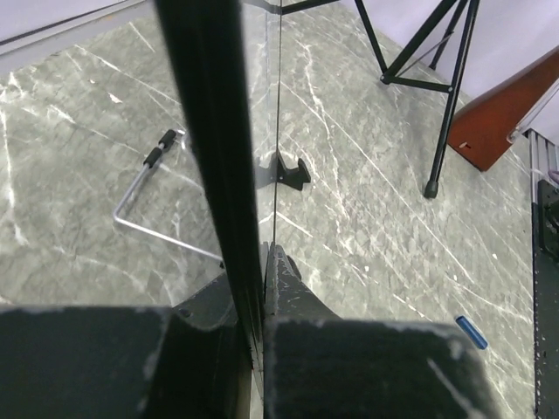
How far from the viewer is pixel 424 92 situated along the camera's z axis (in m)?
0.697

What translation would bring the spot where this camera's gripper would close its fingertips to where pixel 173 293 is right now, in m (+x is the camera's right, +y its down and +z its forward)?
(-0.090, 0.057, 0.161)

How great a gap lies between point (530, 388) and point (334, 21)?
0.706 meters

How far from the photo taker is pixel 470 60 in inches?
29.86

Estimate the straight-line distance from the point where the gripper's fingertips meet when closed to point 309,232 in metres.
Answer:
0.258

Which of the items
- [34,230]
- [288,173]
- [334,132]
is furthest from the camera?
[334,132]

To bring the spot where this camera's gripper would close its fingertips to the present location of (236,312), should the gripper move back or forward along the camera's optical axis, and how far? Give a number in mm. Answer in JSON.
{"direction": "back", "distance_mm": 71}

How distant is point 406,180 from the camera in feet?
1.723

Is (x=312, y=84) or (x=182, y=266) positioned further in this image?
(x=312, y=84)

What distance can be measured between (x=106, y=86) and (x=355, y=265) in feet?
1.186

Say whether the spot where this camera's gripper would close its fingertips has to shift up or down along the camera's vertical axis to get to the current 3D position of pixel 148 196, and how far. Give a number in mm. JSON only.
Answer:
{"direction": "up", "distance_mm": 33}

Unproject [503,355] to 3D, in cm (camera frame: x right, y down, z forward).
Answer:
(28.0, 17.9, 42.0)

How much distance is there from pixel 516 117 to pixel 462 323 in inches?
13.97

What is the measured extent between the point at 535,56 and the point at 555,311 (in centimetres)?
52.7

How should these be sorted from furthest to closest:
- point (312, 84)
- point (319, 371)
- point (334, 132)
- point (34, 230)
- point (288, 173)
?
point (312, 84)
point (334, 132)
point (288, 173)
point (34, 230)
point (319, 371)

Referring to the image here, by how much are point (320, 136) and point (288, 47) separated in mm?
201

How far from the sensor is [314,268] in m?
0.382

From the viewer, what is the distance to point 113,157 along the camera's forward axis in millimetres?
357

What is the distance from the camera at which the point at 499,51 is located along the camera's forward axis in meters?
0.724

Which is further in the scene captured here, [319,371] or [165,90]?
[165,90]

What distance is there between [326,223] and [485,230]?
29.2cm

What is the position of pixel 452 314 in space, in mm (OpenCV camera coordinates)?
(218, 128, 423)

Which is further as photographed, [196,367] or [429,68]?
[429,68]

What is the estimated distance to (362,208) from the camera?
1.501 ft

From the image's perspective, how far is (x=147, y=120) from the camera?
0.398m

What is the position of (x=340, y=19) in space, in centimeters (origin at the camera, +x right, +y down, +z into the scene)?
(13.2, -41.0, 72.3)

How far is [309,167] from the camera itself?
1.506 feet
